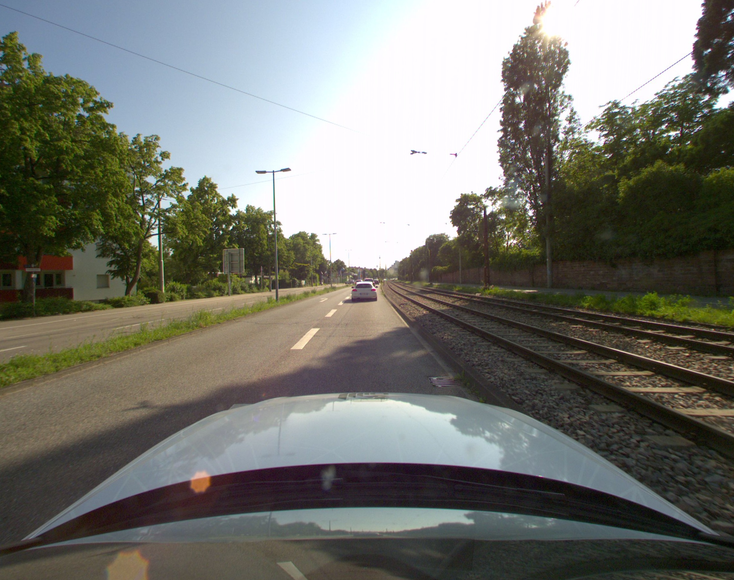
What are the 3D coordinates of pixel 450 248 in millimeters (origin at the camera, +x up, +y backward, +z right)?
(7285, -54753, 14684)

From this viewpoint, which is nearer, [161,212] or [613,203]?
[613,203]

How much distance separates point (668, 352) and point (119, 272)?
101 ft

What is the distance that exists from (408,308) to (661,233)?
486 inches

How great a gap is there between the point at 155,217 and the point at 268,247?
3094cm

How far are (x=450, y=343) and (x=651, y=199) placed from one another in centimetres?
1648

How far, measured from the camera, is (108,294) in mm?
27253

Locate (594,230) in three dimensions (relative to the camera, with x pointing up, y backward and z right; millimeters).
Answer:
(3737, -19701, 14297)

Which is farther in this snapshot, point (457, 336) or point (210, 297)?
point (210, 297)

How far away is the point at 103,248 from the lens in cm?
2705

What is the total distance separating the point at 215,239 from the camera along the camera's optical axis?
43.9 m

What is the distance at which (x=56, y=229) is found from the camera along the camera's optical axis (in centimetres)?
1658

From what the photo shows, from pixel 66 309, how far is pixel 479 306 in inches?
923

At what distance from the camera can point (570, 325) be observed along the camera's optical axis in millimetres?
8538

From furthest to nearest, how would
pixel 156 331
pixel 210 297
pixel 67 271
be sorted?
pixel 210 297 > pixel 67 271 > pixel 156 331

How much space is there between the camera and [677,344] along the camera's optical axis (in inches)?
235

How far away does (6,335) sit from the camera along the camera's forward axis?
36.1ft

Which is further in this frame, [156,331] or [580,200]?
[580,200]

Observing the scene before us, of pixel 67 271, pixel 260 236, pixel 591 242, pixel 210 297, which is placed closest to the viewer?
pixel 591 242

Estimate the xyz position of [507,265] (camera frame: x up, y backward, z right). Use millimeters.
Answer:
(2597, -32966, 14793)

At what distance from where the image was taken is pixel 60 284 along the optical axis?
25278 mm

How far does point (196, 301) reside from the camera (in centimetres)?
2916

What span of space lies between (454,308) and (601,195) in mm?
13971
